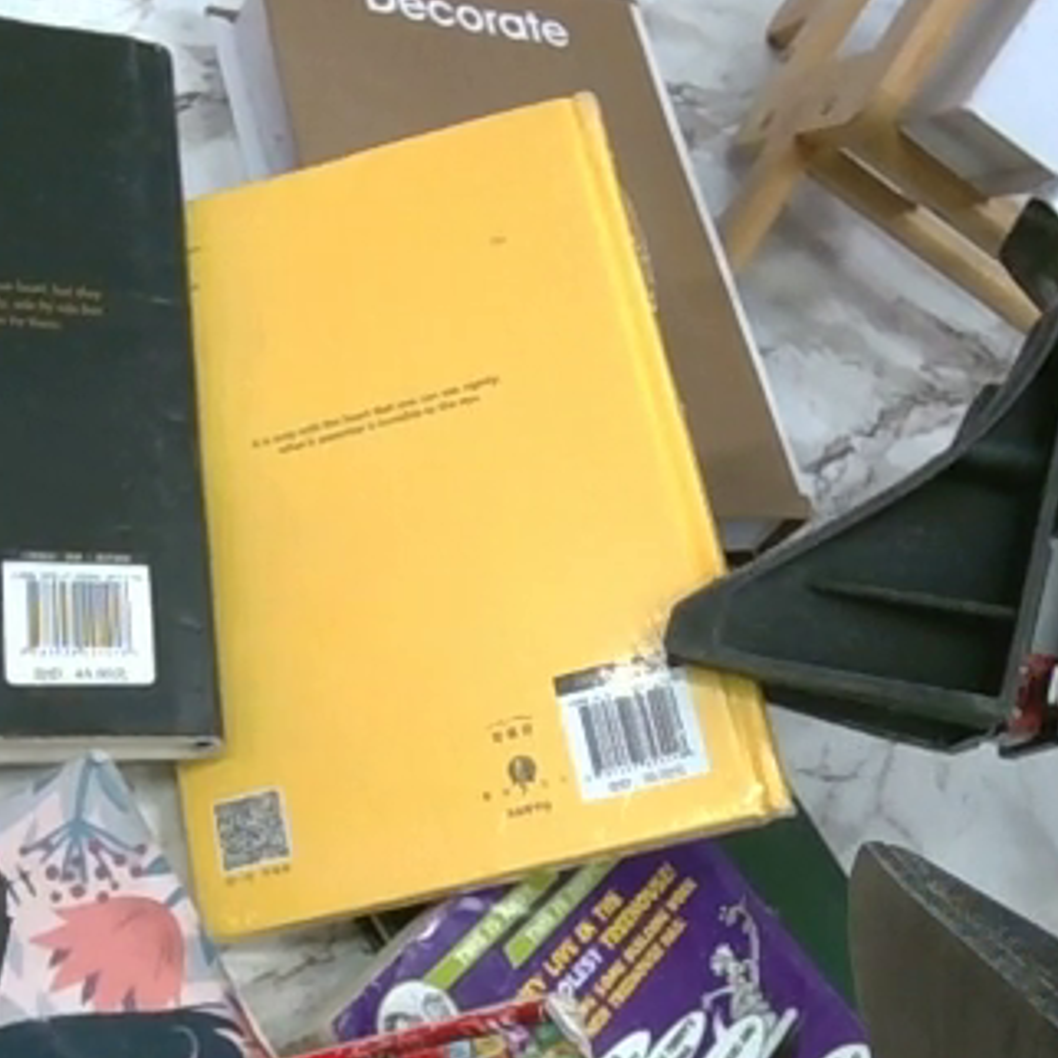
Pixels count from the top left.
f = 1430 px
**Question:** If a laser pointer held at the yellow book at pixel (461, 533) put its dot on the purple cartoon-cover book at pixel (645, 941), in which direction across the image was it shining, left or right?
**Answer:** Right.

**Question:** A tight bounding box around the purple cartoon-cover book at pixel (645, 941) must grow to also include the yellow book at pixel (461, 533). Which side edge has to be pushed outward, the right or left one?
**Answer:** Left.

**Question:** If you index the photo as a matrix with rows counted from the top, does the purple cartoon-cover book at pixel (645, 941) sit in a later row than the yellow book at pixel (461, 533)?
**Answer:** Yes.

